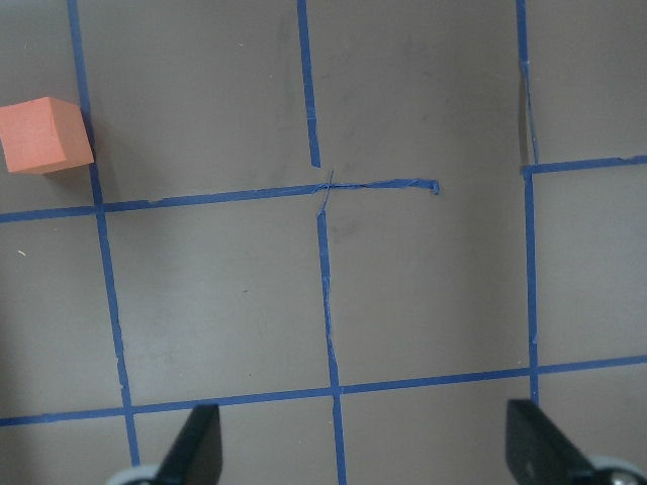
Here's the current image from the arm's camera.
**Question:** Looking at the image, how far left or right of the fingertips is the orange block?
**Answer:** Approximately 28.6 cm to the left.

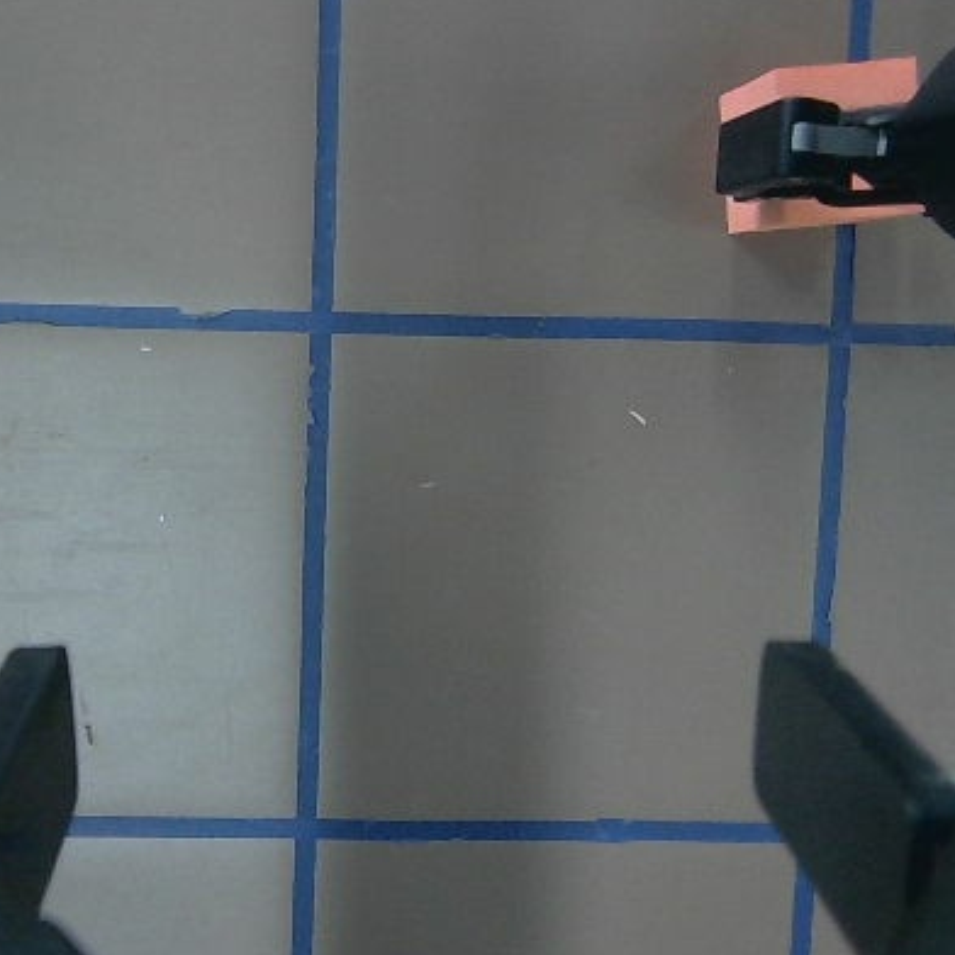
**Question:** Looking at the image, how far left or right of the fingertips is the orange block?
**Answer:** Approximately 18.9 cm to the right.

